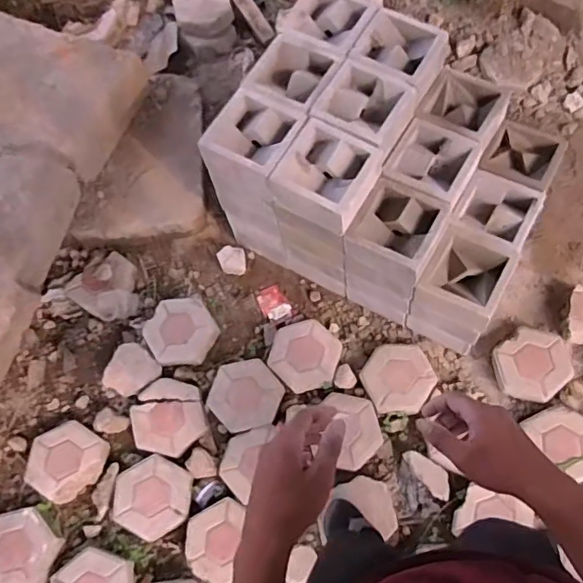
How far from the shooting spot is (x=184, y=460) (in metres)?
1.508

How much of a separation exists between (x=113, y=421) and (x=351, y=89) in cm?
112.8

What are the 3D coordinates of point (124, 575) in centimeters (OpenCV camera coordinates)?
(-43.4, 74.9, 139.9)

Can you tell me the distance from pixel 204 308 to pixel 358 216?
62.0 cm

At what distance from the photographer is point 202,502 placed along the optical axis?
58.03 inches

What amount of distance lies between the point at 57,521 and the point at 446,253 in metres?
1.275

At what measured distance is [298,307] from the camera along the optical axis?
1689mm

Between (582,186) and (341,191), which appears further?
(582,186)

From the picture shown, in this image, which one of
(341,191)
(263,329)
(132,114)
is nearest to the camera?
(341,191)

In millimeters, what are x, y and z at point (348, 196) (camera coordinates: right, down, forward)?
(138, -218, 1267)

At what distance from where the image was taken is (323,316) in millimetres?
1670

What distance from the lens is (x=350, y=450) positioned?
4.783ft

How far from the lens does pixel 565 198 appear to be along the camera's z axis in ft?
5.596

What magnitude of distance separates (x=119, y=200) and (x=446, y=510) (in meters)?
1.366

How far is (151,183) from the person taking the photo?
72.79 inches

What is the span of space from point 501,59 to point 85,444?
1.858 m

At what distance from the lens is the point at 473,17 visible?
6.492 ft

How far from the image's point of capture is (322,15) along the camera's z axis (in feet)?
4.936

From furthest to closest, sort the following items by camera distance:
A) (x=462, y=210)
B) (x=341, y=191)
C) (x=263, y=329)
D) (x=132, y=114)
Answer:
(x=132, y=114), (x=263, y=329), (x=462, y=210), (x=341, y=191)

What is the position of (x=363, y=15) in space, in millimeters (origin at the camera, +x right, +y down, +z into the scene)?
(196, -722, 1467)

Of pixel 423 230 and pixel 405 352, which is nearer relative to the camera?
pixel 423 230

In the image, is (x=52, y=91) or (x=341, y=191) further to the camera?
(x=52, y=91)

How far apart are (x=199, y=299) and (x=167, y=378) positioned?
0.264 metres
